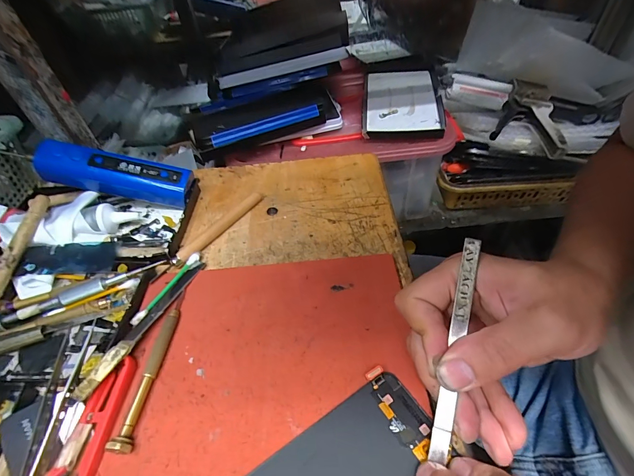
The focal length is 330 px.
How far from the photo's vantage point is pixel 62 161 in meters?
0.29

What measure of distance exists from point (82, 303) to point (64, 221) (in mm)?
84

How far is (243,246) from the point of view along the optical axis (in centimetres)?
29.6

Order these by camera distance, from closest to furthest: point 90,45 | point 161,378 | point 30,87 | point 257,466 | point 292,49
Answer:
point 257,466
point 161,378
point 30,87
point 292,49
point 90,45

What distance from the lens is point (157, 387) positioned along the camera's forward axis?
0.702ft

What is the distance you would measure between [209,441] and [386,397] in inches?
4.20

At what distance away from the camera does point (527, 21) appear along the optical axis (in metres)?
0.45

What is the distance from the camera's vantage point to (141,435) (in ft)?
0.64

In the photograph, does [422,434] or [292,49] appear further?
[292,49]

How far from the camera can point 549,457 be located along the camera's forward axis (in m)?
0.30

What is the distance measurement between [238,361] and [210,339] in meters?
0.03

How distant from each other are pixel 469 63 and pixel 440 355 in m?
0.51

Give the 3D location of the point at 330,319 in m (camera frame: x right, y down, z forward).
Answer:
(0.009, 0.058, 0.238)

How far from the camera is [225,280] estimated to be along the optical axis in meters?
0.27

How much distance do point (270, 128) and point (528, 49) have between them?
15.16 inches

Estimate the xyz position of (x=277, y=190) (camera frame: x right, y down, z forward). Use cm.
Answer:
(-4.1, -4.9, 34.2)

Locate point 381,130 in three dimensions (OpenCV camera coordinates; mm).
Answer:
(83, -136, 421)

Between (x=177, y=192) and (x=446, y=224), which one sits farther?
(x=446, y=224)

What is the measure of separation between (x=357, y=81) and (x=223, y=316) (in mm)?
443

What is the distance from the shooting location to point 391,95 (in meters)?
0.48

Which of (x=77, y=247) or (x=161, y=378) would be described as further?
(x=77, y=247)

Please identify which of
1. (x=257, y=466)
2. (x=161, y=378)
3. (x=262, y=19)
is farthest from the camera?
(x=262, y=19)

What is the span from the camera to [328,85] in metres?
0.53
